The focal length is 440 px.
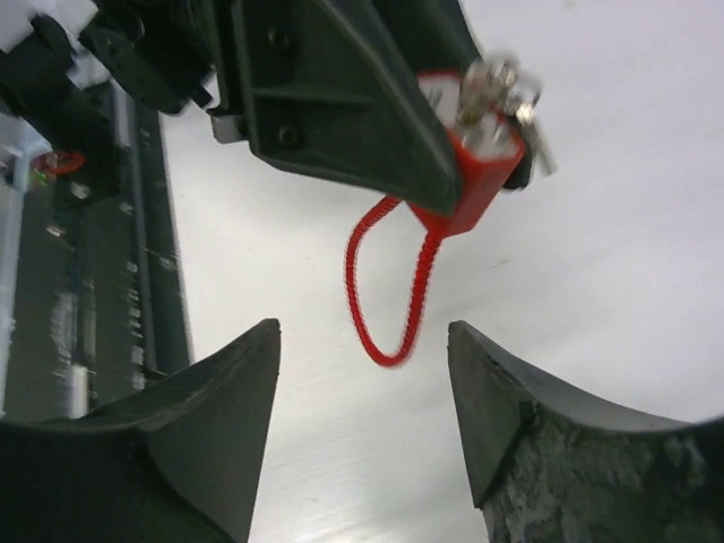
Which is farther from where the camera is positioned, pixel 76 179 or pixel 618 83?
pixel 76 179

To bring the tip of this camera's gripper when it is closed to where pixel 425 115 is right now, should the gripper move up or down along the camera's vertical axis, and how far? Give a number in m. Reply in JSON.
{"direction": "up", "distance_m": 0.056}

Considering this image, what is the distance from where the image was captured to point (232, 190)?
0.443 meters

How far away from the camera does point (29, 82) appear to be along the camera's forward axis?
404 millimetres

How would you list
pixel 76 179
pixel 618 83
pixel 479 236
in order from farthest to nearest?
1. pixel 76 179
2. pixel 618 83
3. pixel 479 236

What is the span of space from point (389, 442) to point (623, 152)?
1.067ft

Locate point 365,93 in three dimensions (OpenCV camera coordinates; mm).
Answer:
(0, -48, 116)

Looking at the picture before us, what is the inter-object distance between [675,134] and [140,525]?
0.484 metres

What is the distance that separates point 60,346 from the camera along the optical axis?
0.378 meters

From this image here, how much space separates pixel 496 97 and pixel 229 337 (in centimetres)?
31.3

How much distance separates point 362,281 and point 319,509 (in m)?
0.172

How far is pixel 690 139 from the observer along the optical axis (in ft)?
1.277

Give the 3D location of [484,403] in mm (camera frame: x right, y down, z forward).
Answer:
(28, 30, 106)

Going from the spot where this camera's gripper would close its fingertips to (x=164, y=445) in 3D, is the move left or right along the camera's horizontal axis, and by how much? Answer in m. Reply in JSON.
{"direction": "left", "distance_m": 0.030}

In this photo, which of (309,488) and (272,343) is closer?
(272,343)

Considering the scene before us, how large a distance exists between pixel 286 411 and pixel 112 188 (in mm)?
311

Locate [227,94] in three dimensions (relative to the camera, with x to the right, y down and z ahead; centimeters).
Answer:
(-4.8, -6.3, 15.3)

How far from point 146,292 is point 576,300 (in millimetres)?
364

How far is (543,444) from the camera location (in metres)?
0.071

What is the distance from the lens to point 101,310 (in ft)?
1.290

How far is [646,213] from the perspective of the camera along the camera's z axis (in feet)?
1.184

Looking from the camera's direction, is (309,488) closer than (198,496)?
No

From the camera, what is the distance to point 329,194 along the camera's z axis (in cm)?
42.1

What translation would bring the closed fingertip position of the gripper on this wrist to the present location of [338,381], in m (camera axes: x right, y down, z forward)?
(-0.020, 0.060, 0.182)

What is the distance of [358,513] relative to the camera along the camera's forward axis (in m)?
0.286

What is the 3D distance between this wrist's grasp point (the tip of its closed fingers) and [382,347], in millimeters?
194

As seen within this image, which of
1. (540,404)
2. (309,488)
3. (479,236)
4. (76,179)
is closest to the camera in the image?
(540,404)
